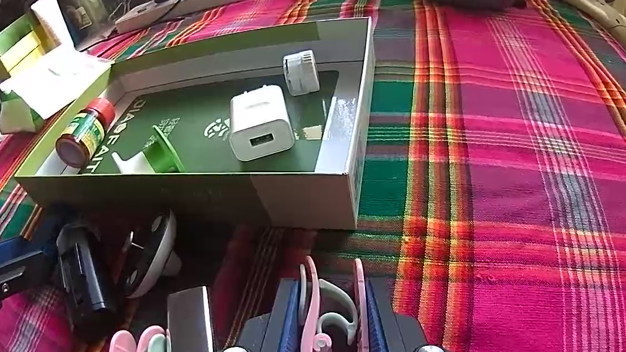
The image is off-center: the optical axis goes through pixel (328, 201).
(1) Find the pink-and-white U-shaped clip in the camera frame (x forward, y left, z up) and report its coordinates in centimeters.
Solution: (10.7, 0.4, -4.6)
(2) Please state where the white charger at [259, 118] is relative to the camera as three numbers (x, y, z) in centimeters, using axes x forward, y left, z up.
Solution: (17.6, 3.5, 4.3)
